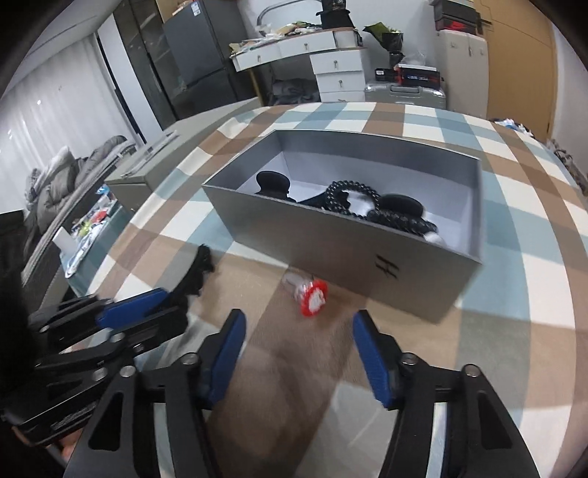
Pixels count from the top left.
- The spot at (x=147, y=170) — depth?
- Approximately 31.9 centimeters
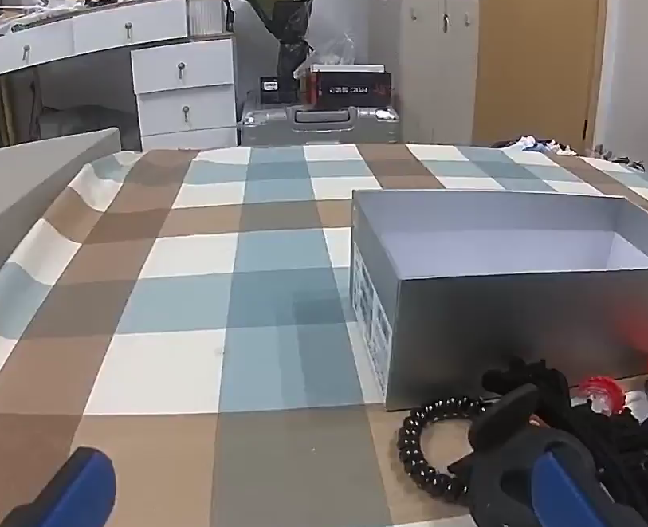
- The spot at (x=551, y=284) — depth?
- Approximately 18.2 centimeters
